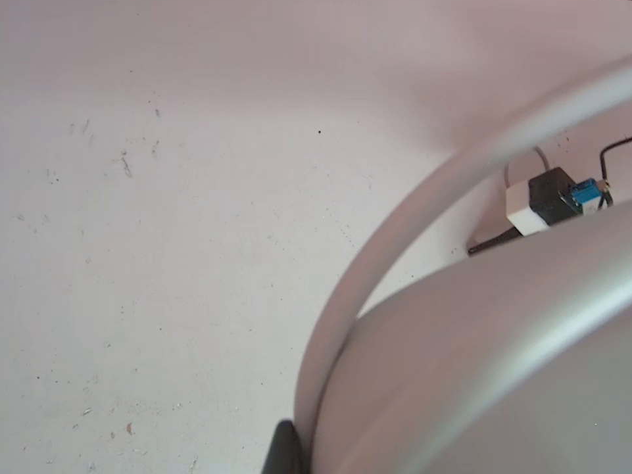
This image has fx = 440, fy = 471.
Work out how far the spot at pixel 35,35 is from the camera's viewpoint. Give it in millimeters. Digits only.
355

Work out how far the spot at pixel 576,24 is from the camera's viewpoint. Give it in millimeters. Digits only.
558

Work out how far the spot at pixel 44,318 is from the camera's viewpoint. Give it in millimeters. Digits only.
345

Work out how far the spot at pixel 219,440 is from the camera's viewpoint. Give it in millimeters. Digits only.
382

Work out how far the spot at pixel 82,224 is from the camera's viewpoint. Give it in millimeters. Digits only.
358

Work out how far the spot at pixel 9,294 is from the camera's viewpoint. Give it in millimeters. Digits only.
338

